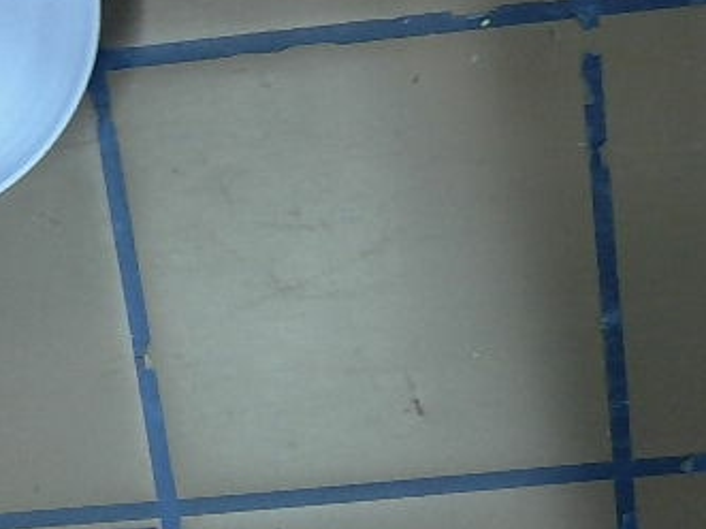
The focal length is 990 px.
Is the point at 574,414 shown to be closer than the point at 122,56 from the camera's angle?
No

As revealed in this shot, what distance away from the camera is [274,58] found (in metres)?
0.479

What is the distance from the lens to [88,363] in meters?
0.525

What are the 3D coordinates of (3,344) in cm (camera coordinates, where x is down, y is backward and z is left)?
(4.1, -52.5, 18.2)

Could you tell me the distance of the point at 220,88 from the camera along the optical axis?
1.589 feet

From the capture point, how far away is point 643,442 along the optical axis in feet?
1.706

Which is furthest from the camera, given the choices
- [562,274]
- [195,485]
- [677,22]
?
[195,485]

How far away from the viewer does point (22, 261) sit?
514 mm

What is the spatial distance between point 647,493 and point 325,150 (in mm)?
248

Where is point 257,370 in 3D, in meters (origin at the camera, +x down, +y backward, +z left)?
(0.055, -0.521, 0.050)

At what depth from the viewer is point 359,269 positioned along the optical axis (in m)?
0.504

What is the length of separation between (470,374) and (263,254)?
0.404ft

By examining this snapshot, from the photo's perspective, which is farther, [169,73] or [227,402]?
[227,402]

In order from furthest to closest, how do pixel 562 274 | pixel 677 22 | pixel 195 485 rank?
pixel 195 485 > pixel 562 274 > pixel 677 22

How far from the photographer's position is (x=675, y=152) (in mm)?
480

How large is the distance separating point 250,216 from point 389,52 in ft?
0.354

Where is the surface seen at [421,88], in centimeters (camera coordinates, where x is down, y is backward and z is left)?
(-8.6, -47.9, -3.3)

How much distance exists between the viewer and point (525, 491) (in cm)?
53.0

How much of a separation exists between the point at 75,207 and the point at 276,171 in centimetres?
10.4

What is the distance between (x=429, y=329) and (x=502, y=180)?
8.6cm

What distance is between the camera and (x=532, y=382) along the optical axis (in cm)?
51.4

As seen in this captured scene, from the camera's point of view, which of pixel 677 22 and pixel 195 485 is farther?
pixel 195 485

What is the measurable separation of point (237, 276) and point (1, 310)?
0.411ft
